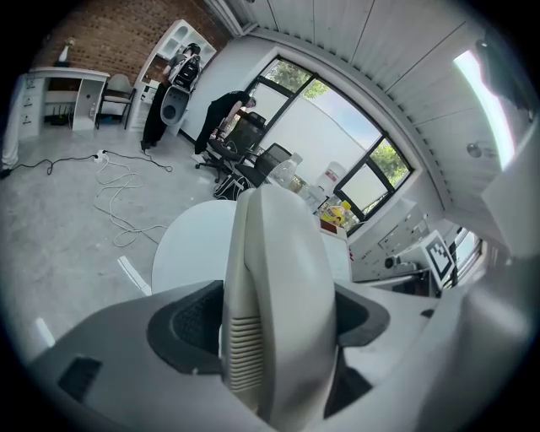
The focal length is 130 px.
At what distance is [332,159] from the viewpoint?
6.854ft

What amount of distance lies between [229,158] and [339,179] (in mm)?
1605

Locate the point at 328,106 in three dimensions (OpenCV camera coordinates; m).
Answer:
(1.038, -2.018, 1.791)

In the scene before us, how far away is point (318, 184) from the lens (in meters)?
1.843

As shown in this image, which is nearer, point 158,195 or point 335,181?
point 158,195

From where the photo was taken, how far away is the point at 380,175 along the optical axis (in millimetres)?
1907

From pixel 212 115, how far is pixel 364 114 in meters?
2.617

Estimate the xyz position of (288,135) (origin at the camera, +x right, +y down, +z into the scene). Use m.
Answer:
(0.300, -1.506, 2.118)

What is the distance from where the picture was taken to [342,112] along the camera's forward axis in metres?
1.768

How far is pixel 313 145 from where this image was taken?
2084 millimetres

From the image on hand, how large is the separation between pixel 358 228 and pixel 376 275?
937 mm

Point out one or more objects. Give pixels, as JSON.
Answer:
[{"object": "close cream plastic telephone", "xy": [278, 312]}]

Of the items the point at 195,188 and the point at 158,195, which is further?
the point at 195,188

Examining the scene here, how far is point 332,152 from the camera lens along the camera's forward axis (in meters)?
2.048

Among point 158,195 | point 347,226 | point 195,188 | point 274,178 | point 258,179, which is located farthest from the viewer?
point 347,226

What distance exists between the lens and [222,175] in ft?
6.443

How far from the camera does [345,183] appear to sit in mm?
2109

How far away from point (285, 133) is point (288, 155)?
70.9cm
